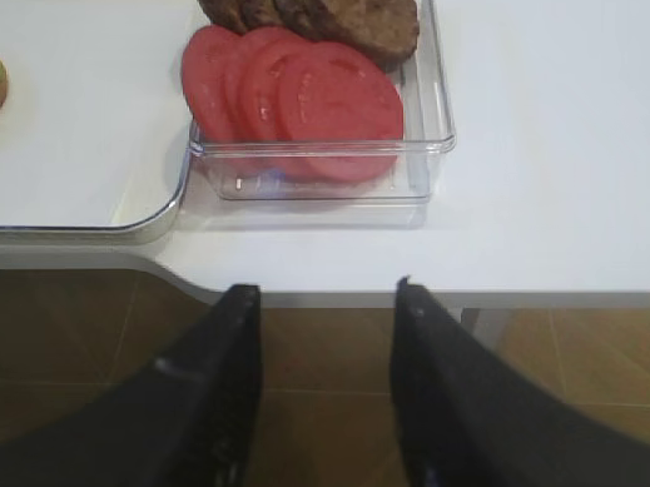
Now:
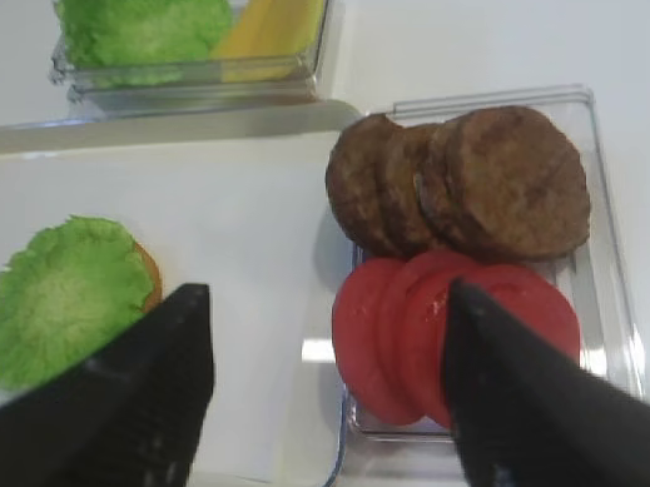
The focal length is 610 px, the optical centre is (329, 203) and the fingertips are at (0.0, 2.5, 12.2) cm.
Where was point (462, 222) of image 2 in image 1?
[309, 6]
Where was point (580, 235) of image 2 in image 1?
[409, 45]
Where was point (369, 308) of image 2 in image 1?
[218, 60]
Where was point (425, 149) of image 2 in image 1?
out of view
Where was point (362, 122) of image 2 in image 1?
out of view
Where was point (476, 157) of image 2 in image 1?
out of view
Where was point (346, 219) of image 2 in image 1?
out of view
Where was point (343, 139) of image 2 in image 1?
out of view
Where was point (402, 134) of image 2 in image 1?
out of view
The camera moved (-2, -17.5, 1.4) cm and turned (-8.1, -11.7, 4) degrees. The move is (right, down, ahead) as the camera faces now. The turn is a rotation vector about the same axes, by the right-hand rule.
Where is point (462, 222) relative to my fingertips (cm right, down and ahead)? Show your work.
In image 1: (309, 6)
Lens distortion: small
Corrected for the turn = (309, 6) rotated by (8.1, 11.7, -4) degrees = (419, -100)
Shift in y = -100 - 222 = -322 px
Pixels from centre = -100 - 203 = -303 px
Depth = (focal length × move down - pixels from centre × move ahead) / shift = (610 × (-17.5) - (-303) × 1.4) / (-322) = (-10675 - (-424.2)) / (-322) = -10250.8 / (-322) = 31.8 cm
Right of the camera = (x - centre x) × depth / focal length = (462 - 329) × 31.8 / 610 = 6.9 cm
Down from the camera = (y - centre y) × depth / focal length = (222 - 203) × 31.8 / 610 = 1.0 cm
Offset = (right, down, depth) - fingertips = (6.9, 1.0, 31.8) - (0.0, 2.5, 12.2) = (6.9, -1.5, 19.6) cm
Between the fingers? no
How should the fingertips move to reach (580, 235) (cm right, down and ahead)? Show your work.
In image 1: (409, 45)
Lens distortion: small
Corrected for the turn = (409, 45) rotated by (8.1, 11.7, -4) degrees = (533, -72)
Shift in y = -72 - 235 = -307 px
Pixels from centre = -72 - 203 = -275 px
Depth = (focal length × move down - pixels from centre × move ahead) / shift = (610 × (-17.5) - (-275) × 1.4) / (-307) = (-10675 - (-385)) / (-307) = -10290 / (-307) = 33.5 cm
Right of the camera = (x - centre x) × depth / focal length = (580 - 329) × 33.5 / 610 = 13.8 cm
Down from the camera = (y - centre y) × depth / focal length = (235 - 203) × 33.5 / 610 = 1.8 cm
Offset = (right, down, depth) - fingertips = (13.8, 1.8, 33.5) - (0.0, 2.5, 12.2) = (13.8, -0.7, 21.3) cm
Between the fingers? no
